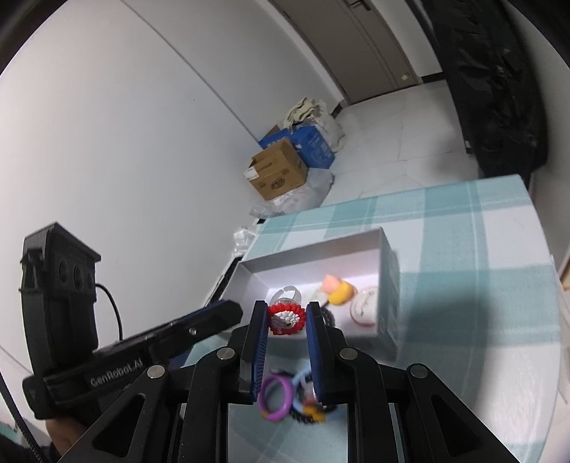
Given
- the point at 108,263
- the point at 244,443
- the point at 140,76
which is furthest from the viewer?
the point at 140,76

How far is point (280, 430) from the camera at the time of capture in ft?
0.507

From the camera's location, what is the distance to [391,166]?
1062 mm

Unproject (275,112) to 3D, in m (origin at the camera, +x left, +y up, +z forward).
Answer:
(0.068, 0.850, 1.510)

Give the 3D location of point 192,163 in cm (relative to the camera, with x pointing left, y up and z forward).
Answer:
(45.5, 34.3, 105.6)

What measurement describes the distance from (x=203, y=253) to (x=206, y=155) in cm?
49.9

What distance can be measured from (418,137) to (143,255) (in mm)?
1514

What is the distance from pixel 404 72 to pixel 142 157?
2.259 meters

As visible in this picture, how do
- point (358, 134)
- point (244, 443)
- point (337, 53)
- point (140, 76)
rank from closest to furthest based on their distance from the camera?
point (244, 443) < point (140, 76) < point (358, 134) < point (337, 53)

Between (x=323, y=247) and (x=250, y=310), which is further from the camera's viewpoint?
(x=250, y=310)

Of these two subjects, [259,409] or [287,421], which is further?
[259,409]

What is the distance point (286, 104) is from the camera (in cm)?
160.6

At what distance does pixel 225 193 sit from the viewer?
3.890 ft

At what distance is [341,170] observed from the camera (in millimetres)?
1312

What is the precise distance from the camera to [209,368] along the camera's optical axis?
0.064m

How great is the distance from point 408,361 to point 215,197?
1.127m

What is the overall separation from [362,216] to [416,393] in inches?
10.70

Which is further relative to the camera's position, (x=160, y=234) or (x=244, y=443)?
(x=160, y=234)

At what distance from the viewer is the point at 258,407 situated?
7.34 inches

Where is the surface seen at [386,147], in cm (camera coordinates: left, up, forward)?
(-58.8, 49.7, 120.0)

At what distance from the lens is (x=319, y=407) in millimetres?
145

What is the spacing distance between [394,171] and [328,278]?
989mm

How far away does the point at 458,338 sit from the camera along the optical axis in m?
0.128
